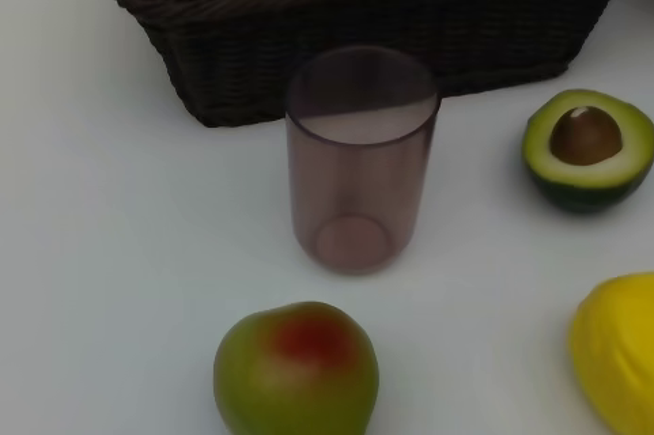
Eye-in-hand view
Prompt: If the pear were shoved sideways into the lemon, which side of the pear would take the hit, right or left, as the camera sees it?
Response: right

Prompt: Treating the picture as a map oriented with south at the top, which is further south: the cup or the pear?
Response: the cup

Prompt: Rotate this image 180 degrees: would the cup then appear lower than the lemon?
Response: yes

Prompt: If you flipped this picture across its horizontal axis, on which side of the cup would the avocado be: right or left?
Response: right

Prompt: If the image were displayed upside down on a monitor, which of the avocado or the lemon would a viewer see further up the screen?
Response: the lemon

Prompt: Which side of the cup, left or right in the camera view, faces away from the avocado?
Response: left

